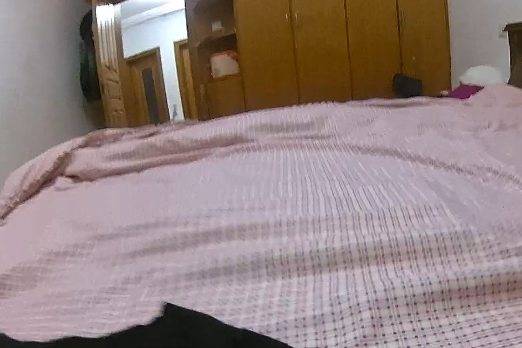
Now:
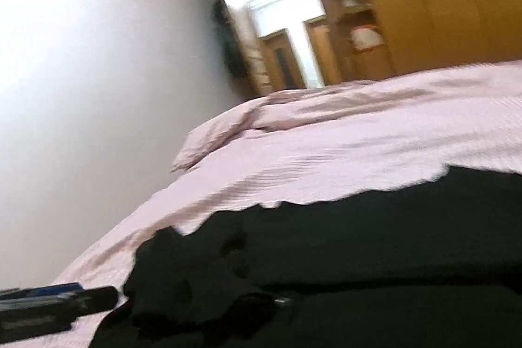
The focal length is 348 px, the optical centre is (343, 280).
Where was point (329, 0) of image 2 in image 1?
[195, 22]
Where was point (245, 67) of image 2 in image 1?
[100, 89]
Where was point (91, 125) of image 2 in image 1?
out of view
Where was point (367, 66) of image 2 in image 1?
[218, 96]
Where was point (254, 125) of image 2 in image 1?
[65, 171]
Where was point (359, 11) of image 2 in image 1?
[221, 36]
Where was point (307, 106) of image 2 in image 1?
[115, 153]
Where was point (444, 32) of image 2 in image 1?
[306, 64]
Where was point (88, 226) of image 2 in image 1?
out of view
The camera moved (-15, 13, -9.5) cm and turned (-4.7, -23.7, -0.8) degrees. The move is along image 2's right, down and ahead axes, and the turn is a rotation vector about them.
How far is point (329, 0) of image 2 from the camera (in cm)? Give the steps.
Same point in image 1: (195, 22)
Lens distortion: too large to triangulate
Depth: about 247.7 cm
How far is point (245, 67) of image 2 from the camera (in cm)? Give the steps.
Same point in image 1: (100, 89)
Lens distortion: too large to triangulate
Depth: about 254.0 cm
